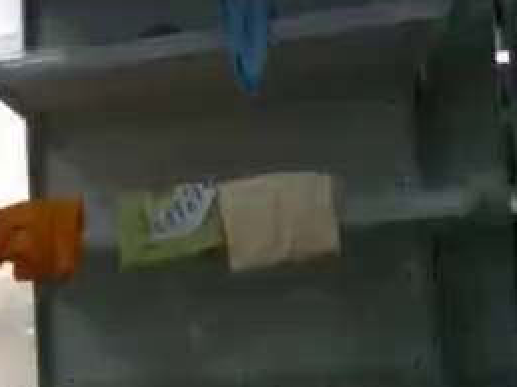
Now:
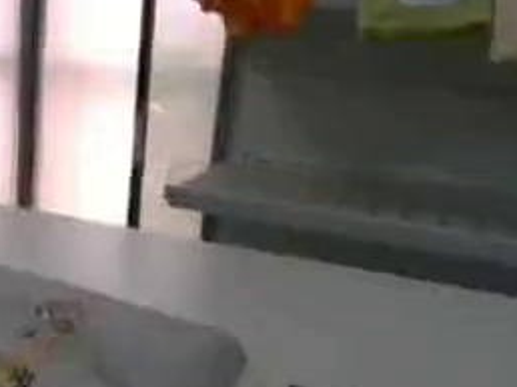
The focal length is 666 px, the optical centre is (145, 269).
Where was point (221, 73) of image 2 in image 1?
[36, 312]
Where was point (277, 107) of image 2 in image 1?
[90, 332]
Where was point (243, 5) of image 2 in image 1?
[25, 257]
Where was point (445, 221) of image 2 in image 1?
out of view
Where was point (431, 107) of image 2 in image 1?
[220, 310]
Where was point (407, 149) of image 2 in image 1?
[210, 349]
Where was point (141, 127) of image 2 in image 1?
out of view
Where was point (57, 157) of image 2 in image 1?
out of view
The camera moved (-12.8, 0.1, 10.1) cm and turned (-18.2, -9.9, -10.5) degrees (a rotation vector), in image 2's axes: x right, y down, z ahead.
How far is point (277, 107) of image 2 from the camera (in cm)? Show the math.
In image 1: (90, 332)
Lens distortion: small
With the camera's turn undone = (90, 332) rotated by (18.2, 9.9, 10.5) degrees = (215, 118)
Parallax in x = 215 - 277 = -62 px
Pixels from centre = 215 - 145 = 70 px
Depth = (focal length * move right - pixels from centre * move ahead) / parallax = (666 * (-12.8) - 70 * 10.1) / (-62) = (-8524.8 - 707) / (-62) = -9231.8 / (-62) = 148.9 cm
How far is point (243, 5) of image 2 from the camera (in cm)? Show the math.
In image 1: (25, 257)
Lens distortion: small
With the camera's turn undone = (25, 257) rotated by (18.2, 9.9, 10.5) degrees = (162, 27)
Parallax in x = 162 - 243 = -81 px
Pixels from centre = 162 - 145 = 17 px
Depth = (focal length * move right - pixels from centre * move ahead) / parallax = (666 * (-12.8) - 17 * 10.1) / (-81) = (-8524.8 - 171.7) / (-81) = -8696.5 / (-81) = 107.4 cm
